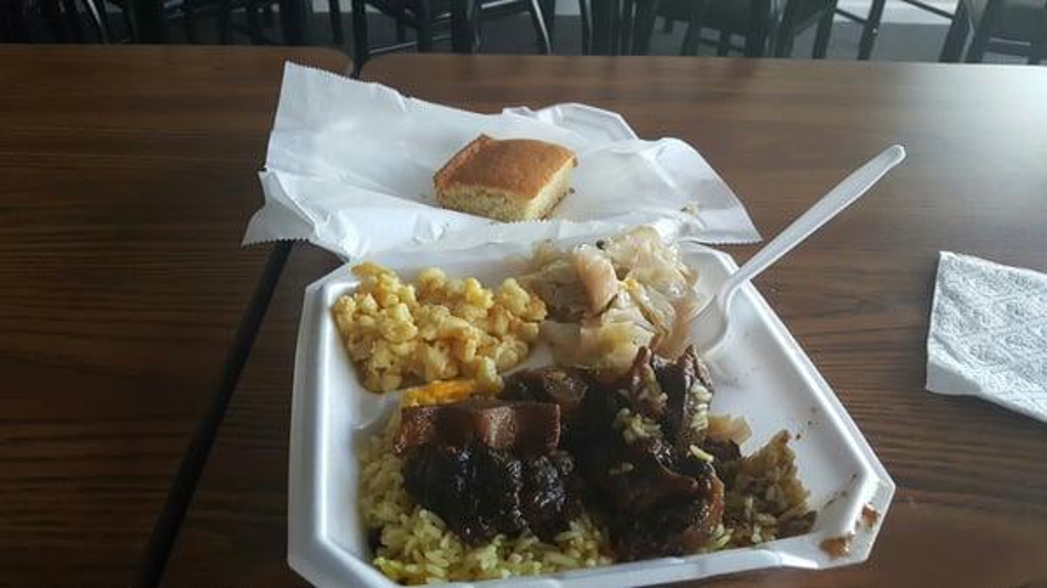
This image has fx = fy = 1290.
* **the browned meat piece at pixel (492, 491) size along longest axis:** 7 centimeters
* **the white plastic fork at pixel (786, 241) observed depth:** 59 centimeters
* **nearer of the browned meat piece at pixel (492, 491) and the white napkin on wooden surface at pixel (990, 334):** the browned meat piece
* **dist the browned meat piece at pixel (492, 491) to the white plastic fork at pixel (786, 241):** 19 centimeters
